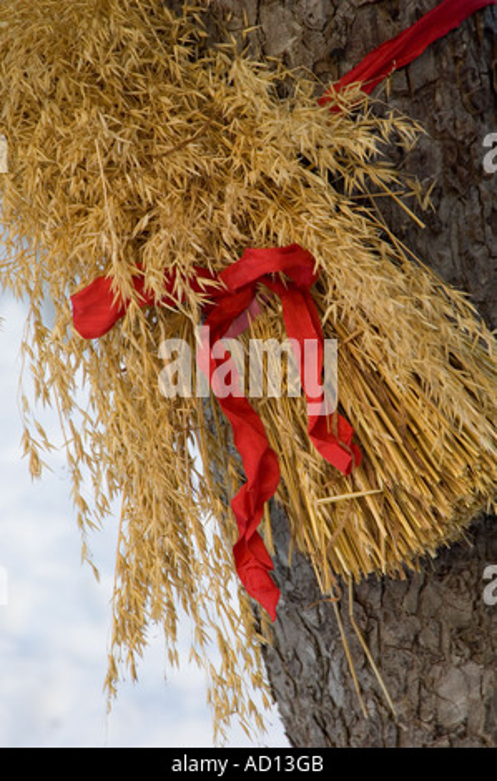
> How far is the red ribbon at pixel (238, 407) from me, looking through this camera, in centimetres? No need to be exact. Tell me briefly.
The red ribbon at pixel (238, 407) lies at roughly 110 centimetres from the camera.
